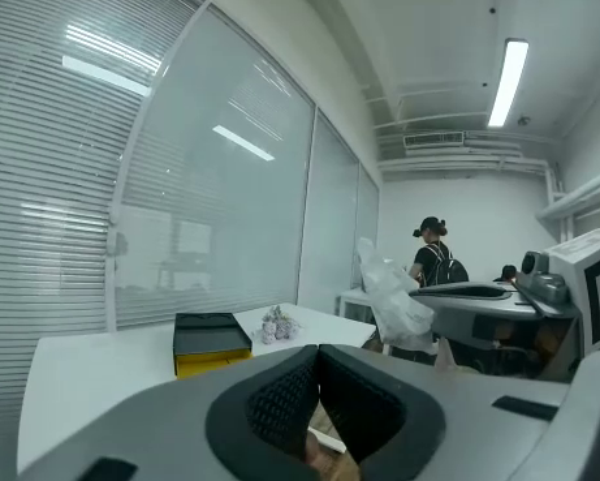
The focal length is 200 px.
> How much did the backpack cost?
The photo can't tell us what the backpack cost.
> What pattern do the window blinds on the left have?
Thin horizontal stripes
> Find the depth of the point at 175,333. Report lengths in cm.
The range from the camera to the point at 175,333 is 46.3 cm.
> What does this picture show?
A wide-angle view from a gripper in a white room, with a box and a small bunch of flowers on a white table and a person wearing a backpack in the background.
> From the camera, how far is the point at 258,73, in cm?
The camera sees the point at 258,73 at a depth of 95.1 cm.
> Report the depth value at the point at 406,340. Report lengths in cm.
The distance between the camera and the point at 406,340 comes out to 13.3 cm.
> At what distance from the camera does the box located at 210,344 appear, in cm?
The camera is separated from the box located at 210,344 by 46.9 cm.
